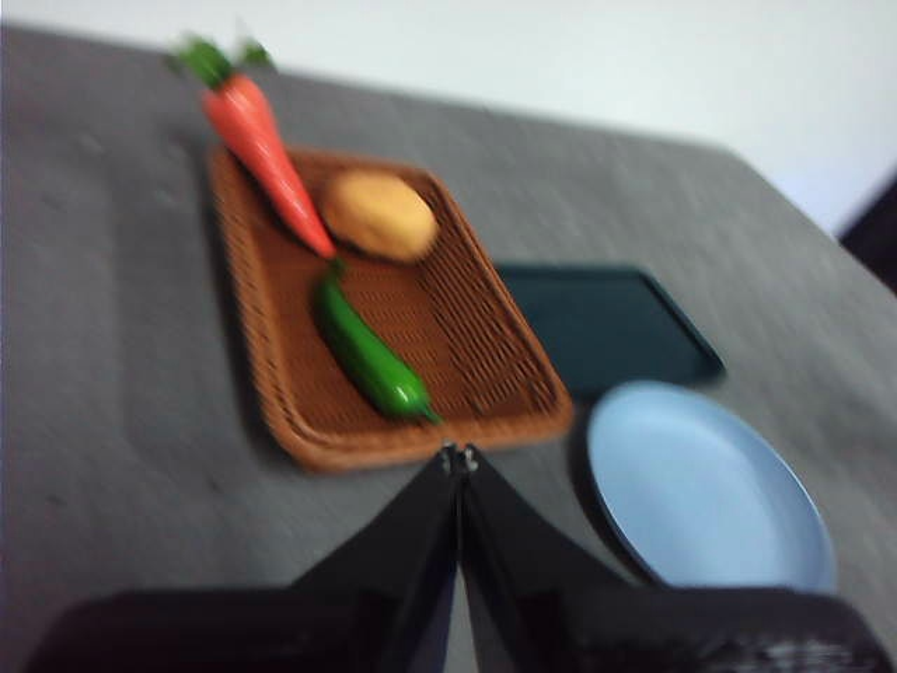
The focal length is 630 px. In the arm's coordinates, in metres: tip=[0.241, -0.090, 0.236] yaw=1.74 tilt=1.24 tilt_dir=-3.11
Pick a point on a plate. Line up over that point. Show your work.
Plate: at (698, 497)
Going straight down, the gripper lands: below the image
Error right in the image: about 0.280 m
Error up in the image: about 0.209 m
Image right, in the arm's axes = (cos(yaw), sin(yaw)) = (cos(1.74), sin(1.74)) = (-0.168, 0.986)
Image up, in the arm's axes = (-sin(yaw), cos(yaw)) = (-0.986, -0.168)
Move = error right * image right + error up * image up = 0.280 * (-0.168, 0.986) + 0.209 * (-0.986, -0.168) = (-0.253, 0.241) m
New position = tip + move = (0.241, -0.090) + (-0.253, 0.241) = (-0.012, 0.151) m
Length of the move = sqrt((-0.253)^2 + 0.241^2) = 0.349 m
Lined up before the move (within 0.02 m)? 0.349 >= 0.02, so no
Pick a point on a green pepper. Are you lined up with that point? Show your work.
Green pepper: at (379, 372)
Going straight down, the gripper lands: below the image
Error right in the image: about 0.013 m
Error up in the image: about 0.208 m
Image right, in the arm's axes = (cos(yaw), sin(yaw)) = (cos(1.74), sin(1.74)) = (-0.168, 0.986)
Image up, in the arm's axes = (-sin(yaw), cos(yaw)) = (-0.986, -0.168)
Move = error right * image right + error up * image up = 0.013 * (-0.168, 0.986) + 0.208 * (-0.986, -0.168) = (-0.207, -0.022) m
New position = tip + move = (0.241, -0.090) + (-0.207, -0.022) = (0.034, -0.112) m
Length of the move = sqrt((-0.207)^2 + (-0.022)^2) = 0.208 m
Lined up (within 0.02 m)? 0.208 >= 0.02, so no
